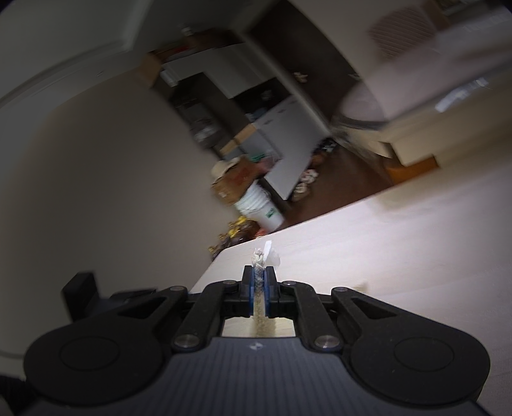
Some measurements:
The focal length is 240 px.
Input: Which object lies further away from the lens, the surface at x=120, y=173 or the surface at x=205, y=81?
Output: the surface at x=205, y=81
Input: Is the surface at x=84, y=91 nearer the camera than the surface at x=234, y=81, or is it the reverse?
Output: the surface at x=84, y=91
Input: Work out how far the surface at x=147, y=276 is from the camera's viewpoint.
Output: approx. 1.72 m
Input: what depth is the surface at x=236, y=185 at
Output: approx. 2.13 m
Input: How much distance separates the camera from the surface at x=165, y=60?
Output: approx. 1.97 m
